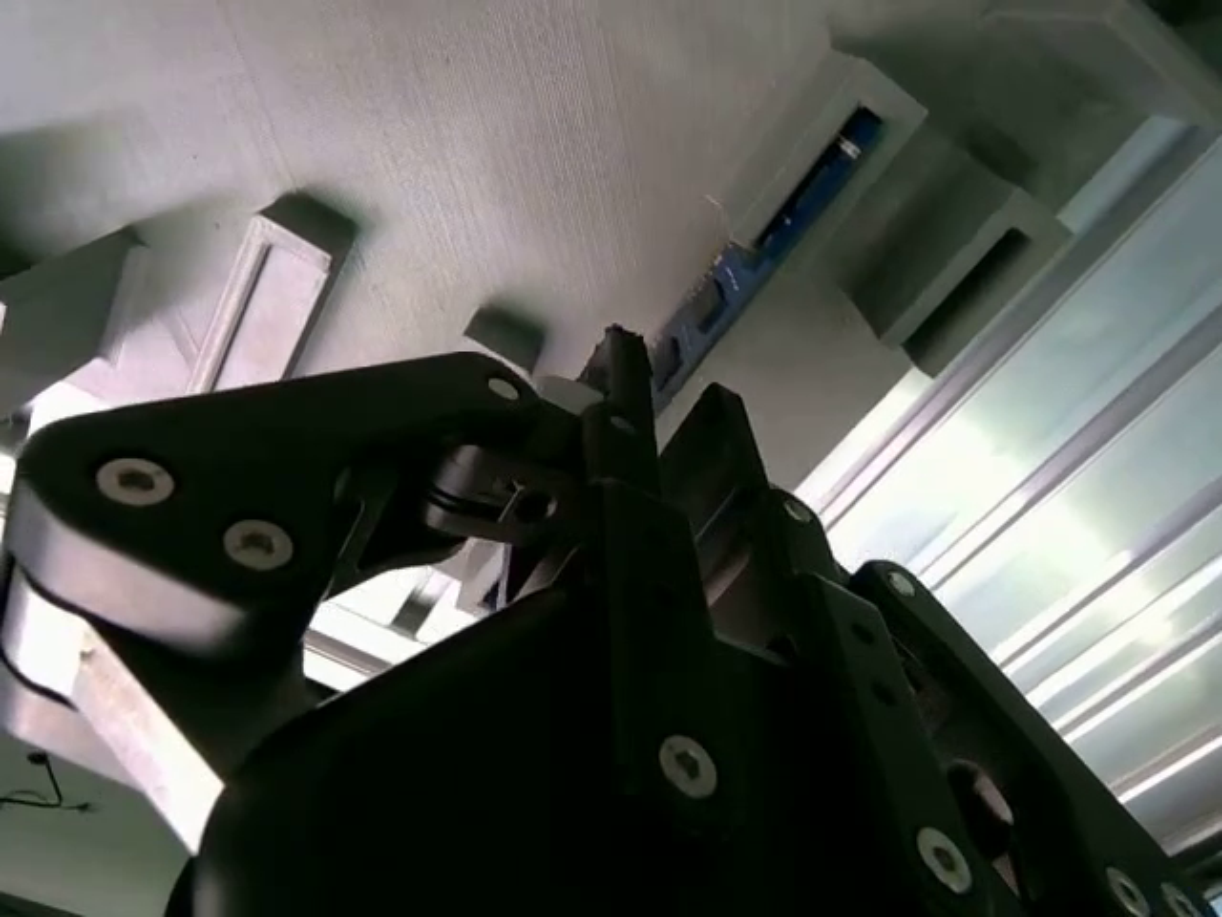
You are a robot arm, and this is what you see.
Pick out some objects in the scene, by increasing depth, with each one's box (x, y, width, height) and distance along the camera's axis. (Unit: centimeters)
gray slotted block: [722, 48, 206, 200]; 12.2 cm
gray slotted block: [829, 132, 240, 242]; 13.5 cm
blue circuit board: [651, 107, 233, 306]; 14.4 cm
gray slotted block: [0, 231, 136, 185]; 14.9 cm
gray slotted block: [187, 195, 168, 199]; 15.4 cm
small gray block: [464, 304, 82, 72]; 16.9 cm
aluminum profile panel: [813, 130, 409, 718]; 19.5 cm

